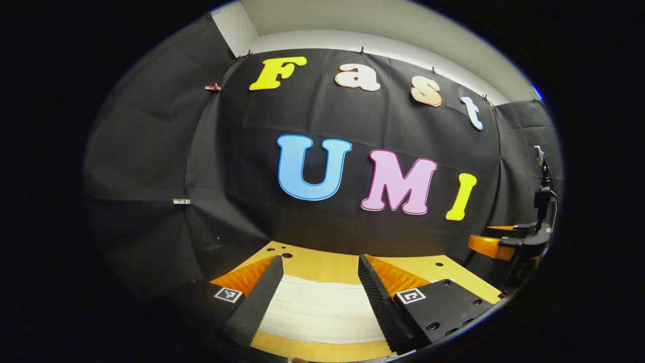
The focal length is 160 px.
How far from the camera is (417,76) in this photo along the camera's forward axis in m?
0.55

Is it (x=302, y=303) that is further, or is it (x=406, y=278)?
(x=302, y=303)

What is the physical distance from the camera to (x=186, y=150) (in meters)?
0.62

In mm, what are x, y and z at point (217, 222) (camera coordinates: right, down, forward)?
(-571, 235, 725)

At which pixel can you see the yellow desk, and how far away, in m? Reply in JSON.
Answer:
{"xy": [327, 267], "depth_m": 0.664}

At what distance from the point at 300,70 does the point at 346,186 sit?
0.71 meters

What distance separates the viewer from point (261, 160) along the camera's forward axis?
0.72m

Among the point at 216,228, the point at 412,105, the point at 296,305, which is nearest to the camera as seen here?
the point at 296,305

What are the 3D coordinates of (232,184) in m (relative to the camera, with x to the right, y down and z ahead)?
(-0.478, 0.001, 0.768)

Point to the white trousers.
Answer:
(322, 310)

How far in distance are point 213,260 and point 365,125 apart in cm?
110.6

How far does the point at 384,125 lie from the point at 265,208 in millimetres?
724

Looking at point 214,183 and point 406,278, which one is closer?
point 406,278

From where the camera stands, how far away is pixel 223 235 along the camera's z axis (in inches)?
29.16

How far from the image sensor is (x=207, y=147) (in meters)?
0.71

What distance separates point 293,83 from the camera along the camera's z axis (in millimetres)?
638

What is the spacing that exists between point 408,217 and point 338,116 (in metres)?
0.62

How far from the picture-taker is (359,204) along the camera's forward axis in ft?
2.30

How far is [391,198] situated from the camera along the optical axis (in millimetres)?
667
